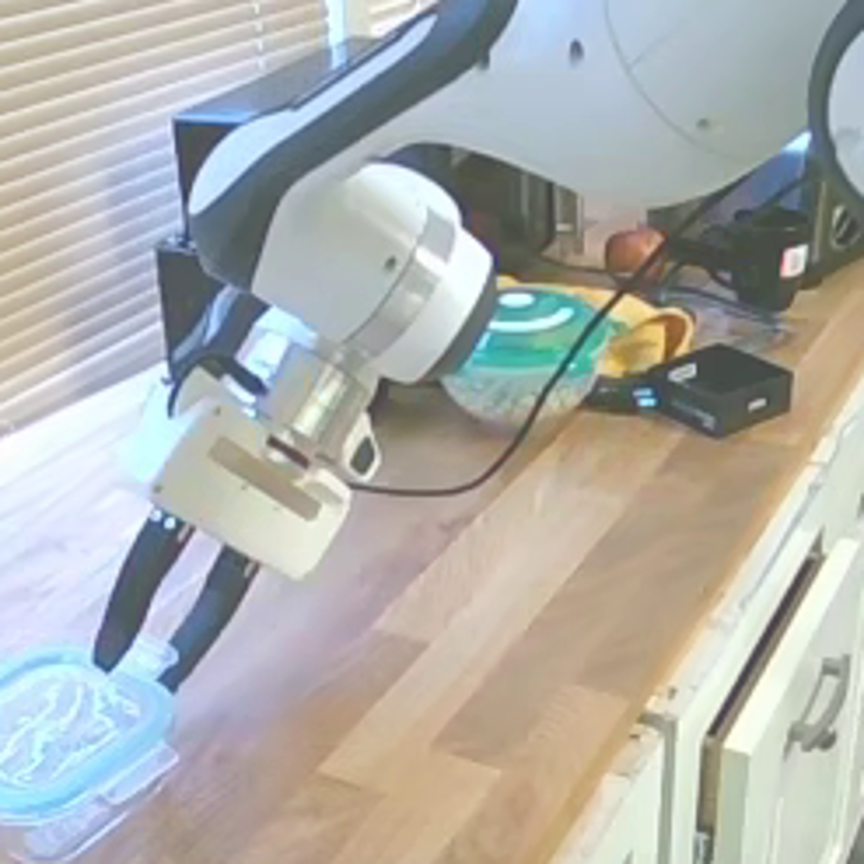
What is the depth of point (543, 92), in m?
0.582
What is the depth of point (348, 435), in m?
0.852
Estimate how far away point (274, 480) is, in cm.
85.6
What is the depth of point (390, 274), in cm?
73.4
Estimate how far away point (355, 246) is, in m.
0.726
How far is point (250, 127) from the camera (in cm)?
72.9
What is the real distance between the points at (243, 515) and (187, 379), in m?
0.105
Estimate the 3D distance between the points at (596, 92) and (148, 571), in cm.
39.1
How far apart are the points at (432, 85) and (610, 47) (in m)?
0.087
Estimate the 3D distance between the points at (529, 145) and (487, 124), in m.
0.021
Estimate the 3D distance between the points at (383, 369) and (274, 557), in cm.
17.3
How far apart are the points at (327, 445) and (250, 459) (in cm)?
4.7
